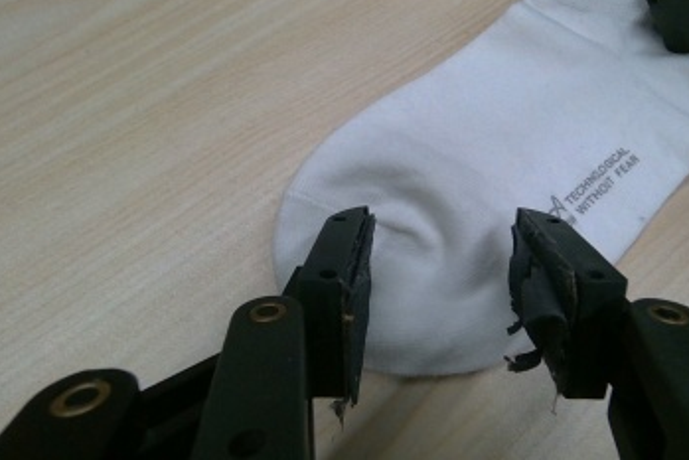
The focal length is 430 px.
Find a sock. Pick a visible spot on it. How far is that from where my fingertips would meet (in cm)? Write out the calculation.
Where the fingertips would meet: at (443, 251), depth ≈ 11.4 cm
Sock: at (565, 119), depth ≈ 14.2 cm
Forward = object depth - fingertip depth = 14.2 - 11.4 = 2.8 cm
Right of the fingertips ≈ 4.3 cm
Down from the fingertips ≈ -4.2 cm
Straight-line distance = √(forward² + right² + down²) = √(2.8² + 4.3² + (-4.2)²) = 6.6 cm
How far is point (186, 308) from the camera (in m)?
0.10
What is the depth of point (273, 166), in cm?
12.4
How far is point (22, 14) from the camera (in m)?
0.14
